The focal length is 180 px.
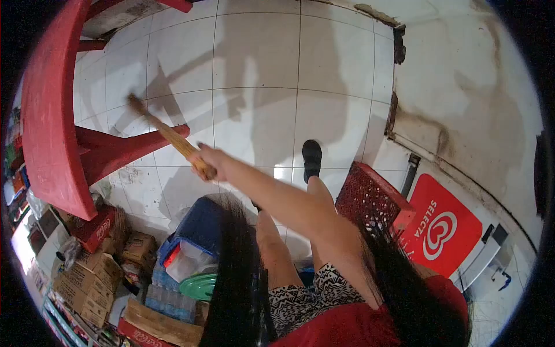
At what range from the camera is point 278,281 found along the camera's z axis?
1.448 ft

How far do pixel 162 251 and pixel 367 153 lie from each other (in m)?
1.293

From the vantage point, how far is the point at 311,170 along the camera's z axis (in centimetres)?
91.0

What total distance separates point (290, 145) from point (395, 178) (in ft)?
2.941

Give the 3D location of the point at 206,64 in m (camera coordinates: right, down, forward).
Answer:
(-0.338, -0.530, 0.677)

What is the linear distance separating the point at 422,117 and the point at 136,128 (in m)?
1.501

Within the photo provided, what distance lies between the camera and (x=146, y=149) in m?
0.509

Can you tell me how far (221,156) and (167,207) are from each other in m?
0.967

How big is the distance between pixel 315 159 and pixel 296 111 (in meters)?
0.260

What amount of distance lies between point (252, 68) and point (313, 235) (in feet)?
2.490

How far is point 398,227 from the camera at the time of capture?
1.857 ft

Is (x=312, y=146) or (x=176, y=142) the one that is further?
(x=312, y=146)

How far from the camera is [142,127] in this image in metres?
0.712

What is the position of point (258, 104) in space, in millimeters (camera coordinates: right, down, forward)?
(-87, -333, 777)

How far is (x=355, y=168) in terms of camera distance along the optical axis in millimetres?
900

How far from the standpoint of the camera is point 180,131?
782 mm

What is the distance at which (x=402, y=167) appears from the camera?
3.126 feet

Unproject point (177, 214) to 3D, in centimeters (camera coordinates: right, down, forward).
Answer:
(-65.0, 25.1, 101.6)

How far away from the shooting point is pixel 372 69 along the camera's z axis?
0.706m
